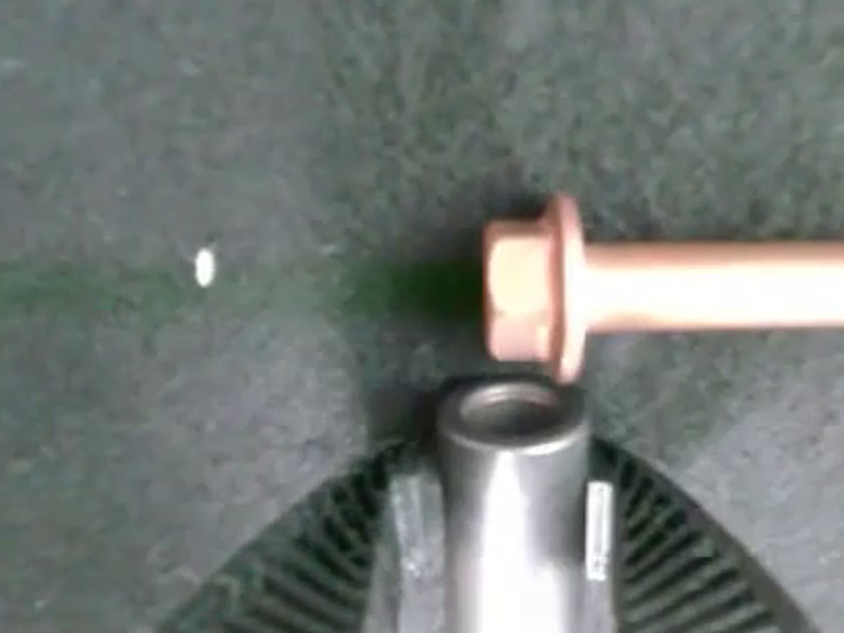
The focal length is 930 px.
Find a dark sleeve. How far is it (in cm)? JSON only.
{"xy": [514, 553], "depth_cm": 12.1}
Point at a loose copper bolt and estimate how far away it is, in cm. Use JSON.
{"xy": [808, 284], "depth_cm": 12.5}
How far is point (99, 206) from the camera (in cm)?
12.3
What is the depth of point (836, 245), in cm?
12.8
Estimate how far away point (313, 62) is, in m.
0.119
